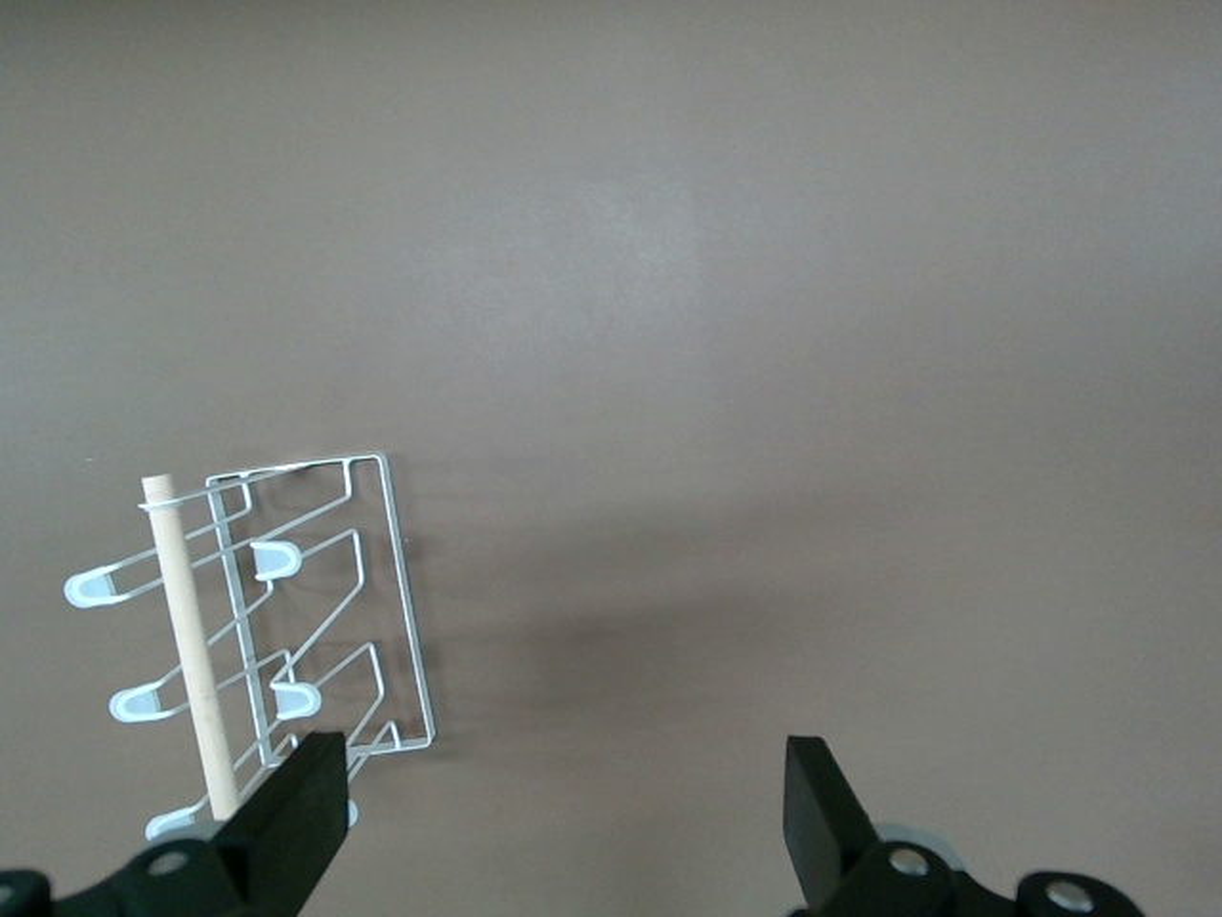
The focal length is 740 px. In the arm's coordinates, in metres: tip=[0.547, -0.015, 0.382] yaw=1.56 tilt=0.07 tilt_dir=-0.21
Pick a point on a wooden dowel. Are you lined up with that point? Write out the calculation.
Wooden dowel: at (188, 650)
Where the gripper would land: (610, 471)
Gap right in the image: about -0.218 m
Gap up in the image: about -0.063 m
Image right, in the arm's axes = (cos(yaw), sin(yaw)) = (cos(1.56), sin(1.56)) = (0.011, 1.000)
Image up, in the arm's axes = (-sin(yaw), cos(yaw)) = (-1.000, 0.011)
Move = gap right * image right + gap up * image up = -0.218 * (0.011, 1.000) + (-0.063) * (-1.000, 0.011) = (0.061, -0.219) m
Target = tip + move = (0.547, -0.015) + (0.061, -0.219) = (0.608, -0.234) m
Distance to move = sqrt(0.061^2 + (-0.219)^2) = 0.227 m
Lined up (within 0.02 m)? 0.227 >= 0.02, so no
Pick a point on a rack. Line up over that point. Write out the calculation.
Rack: at (319, 602)
Where the gripper would land: (610, 471)
Gap right in the image: about -0.221 m
Gap up in the image: about -0.095 m
Image right, in the arm's axes = (cos(yaw), sin(yaw)) = (cos(1.56), sin(1.56)) = (0.011, 1.000)
Image up, in the arm's axes = (-sin(yaw), cos(yaw)) = (-1.000, 0.011)
Move = gap right * image right + gap up * image up = -0.221 * (0.011, 1.000) + (-0.095) * (-1.000, 0.011) = (0.093, -0.222) m
Target = tip + move = (0.547, -0.015) + (0.093, -0.222) = (0.640, -0.237) m
Distance to move = sqrt(0.093^2 + (-0.222)^2) = 0.241 m
Lined up already (within 0.02 m)? 0.241 >= 0.02, so no
